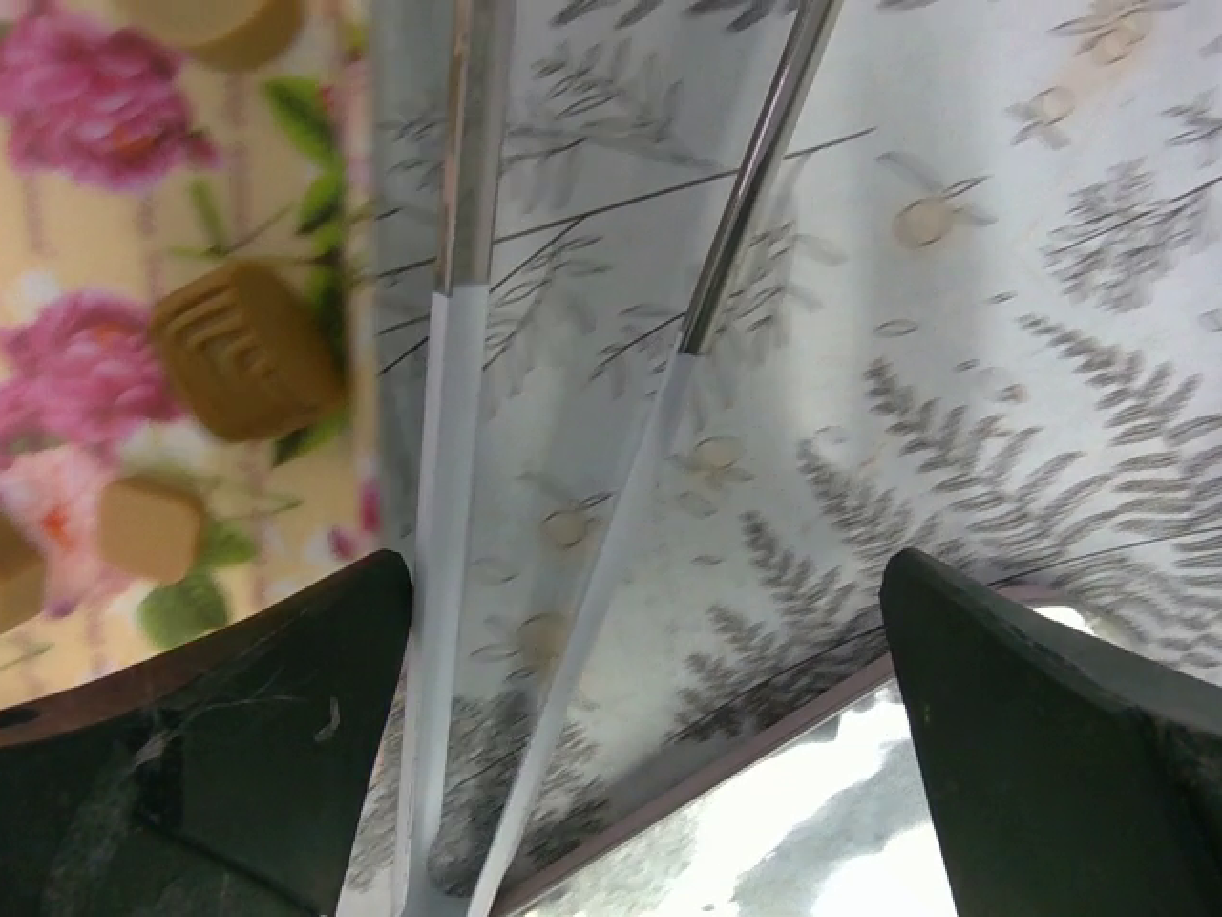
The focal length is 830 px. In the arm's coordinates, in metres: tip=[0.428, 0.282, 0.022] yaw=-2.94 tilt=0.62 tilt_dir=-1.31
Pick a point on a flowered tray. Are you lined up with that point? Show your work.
Flowered tray: pixel (67, 167)
Where the gripper would land if lowered straight down: (651, 538)
Gap right in the picture ~ -0.102 m
Gap up in the picture ~ 0.072 m
Picture right, in the arm's axes = (cos(yaw), sin(yaw)) = (cos(-2.94), sin(-2.94)) = (-0.980, -0.200)
Picture up, in the arm's axes = (-sin(yaw), cos(yaw)) = (0.200, -0.980)
Move = gap right * picture right + gap up * picture up = -0.102 * (-0.980, -0.200) + 0.072 * (0.200, -0.980) = (0.114, -0.050) m
Goal = tip + move = (0.428, 0.282) + (0.114, -0.050) = (0.542, 0.232) m
Distance to move = sqrt(0.114**2 + (-0.050)**2) = 0.124 m
Lined up (within 0.02 m)? 0.124 >= 0.02, so no
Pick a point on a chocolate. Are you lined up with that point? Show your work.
Chocolate: pixel (247, 358)
Where the gripper would land if lowered straight down: (651, 538)
Gap right in the picture ~ -0.062 m
Gap up in the picture ~ 0.040 m
Picture right, in the arm's axes = (cos(yaw), sin(yaw)) = (cos(-2.94), sin(-2.94)) = (-0.980, -0.200)
Picture up, in the arm's axes = (-sin(yaw), cos(yaw)) = (0.200, -0.980)
Move = gap right * picture right + gap up * picture up = -0.062 * (-0.980, -0.200) + 0.040 * (0.200, -0.980) = (0.069, -0.027) m
Goal = tip + move = (0.428, 0.282) + (0.069, -0.027) = (0.497, 0.255) m
Distance to move = sqrt(0.069**2 + (-0.027)**2) = 0.074 m
Lined up (within 0.02 m)? 0.074 >= 0.02, so no
